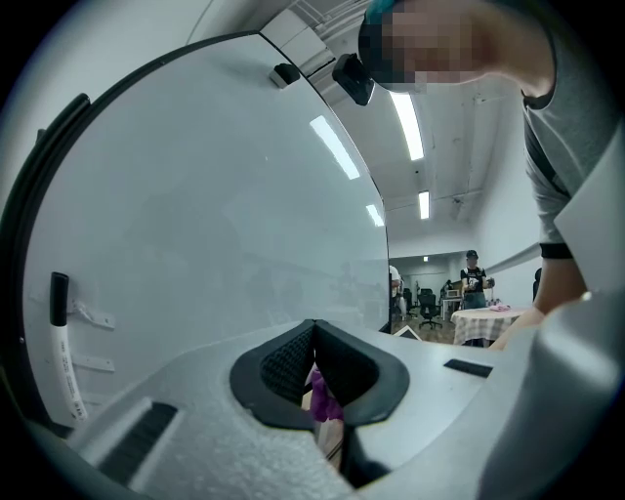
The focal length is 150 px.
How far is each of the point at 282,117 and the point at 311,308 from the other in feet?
1.285

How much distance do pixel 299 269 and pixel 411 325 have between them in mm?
4882

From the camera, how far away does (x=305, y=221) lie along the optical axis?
27.6cm

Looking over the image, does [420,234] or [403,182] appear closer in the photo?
[403,182]

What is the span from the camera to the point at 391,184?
3.112 metres

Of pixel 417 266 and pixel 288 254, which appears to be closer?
pixel 288 254

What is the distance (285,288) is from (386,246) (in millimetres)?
872

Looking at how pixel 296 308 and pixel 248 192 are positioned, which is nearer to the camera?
pixel 248 192

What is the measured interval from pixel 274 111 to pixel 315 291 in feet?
1.224

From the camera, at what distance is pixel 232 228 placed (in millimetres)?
164

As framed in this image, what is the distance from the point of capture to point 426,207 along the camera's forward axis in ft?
8.835

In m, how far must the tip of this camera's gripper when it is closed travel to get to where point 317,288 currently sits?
0.180

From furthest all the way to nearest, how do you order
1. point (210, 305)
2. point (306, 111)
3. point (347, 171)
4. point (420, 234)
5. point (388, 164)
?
1. point (420, 234)
2. point (388, 164)
3. point (347, 171)
4. point (306, 111)
5. point (210, 305)

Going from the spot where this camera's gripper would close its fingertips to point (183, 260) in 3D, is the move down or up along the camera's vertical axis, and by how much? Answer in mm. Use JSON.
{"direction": "up", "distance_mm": 40}

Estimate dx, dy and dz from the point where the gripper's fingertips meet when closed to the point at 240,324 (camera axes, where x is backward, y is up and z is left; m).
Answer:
(-0.047, -0.042, 0.096)

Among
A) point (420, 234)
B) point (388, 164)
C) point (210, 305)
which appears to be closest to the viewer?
point (210, 305)

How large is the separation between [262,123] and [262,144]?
4.8 centimetres

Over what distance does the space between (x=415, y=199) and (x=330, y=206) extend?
167.15 inches

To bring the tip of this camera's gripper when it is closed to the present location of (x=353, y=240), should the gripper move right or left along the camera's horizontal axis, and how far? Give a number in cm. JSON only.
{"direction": "right", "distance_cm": 11.7}

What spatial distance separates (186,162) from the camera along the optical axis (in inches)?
4.68

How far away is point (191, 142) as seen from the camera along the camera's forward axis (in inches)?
4.77

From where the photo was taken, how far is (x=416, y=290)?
449.0 cm

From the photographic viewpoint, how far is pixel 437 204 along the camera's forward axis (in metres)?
3.222

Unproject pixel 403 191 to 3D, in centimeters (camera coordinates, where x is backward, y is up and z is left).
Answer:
(-325.8, 137.4, -227.3)

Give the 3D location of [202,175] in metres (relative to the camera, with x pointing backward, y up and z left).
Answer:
(-0.135, 0.081, 0.126)

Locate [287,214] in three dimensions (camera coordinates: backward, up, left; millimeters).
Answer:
(-242, 54, 43)

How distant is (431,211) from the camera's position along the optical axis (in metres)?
3.590
